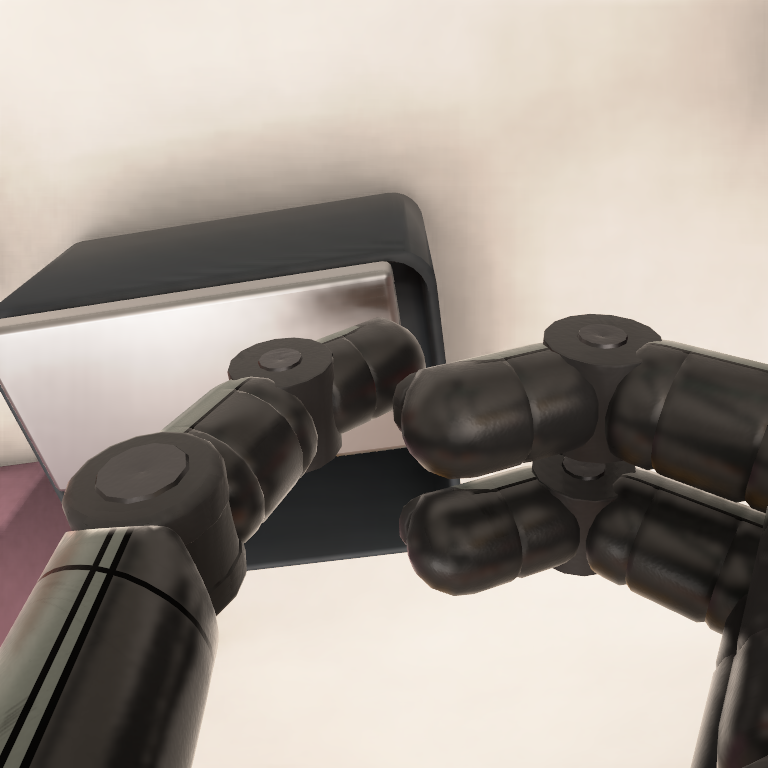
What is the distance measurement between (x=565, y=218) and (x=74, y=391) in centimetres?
15.6

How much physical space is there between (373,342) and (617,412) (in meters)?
0.048

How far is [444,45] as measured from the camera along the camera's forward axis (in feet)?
0.596

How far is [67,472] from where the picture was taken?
169 millimetres

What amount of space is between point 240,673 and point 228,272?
0.251 meters

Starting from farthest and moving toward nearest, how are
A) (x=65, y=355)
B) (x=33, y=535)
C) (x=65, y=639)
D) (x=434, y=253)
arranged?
(x=33, y=535), (x=434, y=253), (x=65, y=355), (x=65, y=639)

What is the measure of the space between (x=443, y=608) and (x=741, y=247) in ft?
0.661

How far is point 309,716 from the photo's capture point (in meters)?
0.350

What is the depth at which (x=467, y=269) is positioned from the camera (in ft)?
0.710

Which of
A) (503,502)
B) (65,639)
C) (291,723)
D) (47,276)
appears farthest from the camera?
(291,723)

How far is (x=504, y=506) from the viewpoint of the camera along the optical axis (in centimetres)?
9.5

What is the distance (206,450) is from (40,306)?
9.8cm

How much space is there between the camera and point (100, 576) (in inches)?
2.65

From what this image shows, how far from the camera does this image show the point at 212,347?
0.493 feet

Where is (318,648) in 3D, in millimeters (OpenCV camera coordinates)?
(-33, 133, 320)

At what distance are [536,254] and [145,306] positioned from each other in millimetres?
129

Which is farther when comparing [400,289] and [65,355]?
[400,289]

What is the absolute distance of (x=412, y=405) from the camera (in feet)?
0.275

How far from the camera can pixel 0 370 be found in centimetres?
15.3

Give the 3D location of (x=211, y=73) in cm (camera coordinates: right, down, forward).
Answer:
(-5.0, -9.1, 18.5)

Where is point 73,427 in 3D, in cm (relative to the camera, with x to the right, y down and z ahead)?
(-7.9, 1.1, 16.2)

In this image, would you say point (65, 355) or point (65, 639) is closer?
point (65, 639)

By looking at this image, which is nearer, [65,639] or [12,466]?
[65,639]
